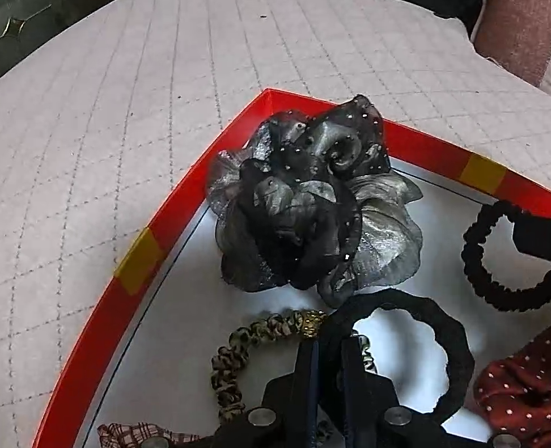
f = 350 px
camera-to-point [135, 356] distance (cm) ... 13.2
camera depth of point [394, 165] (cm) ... 19.6
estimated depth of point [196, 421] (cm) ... 11.6
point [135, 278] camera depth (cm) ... 13.4
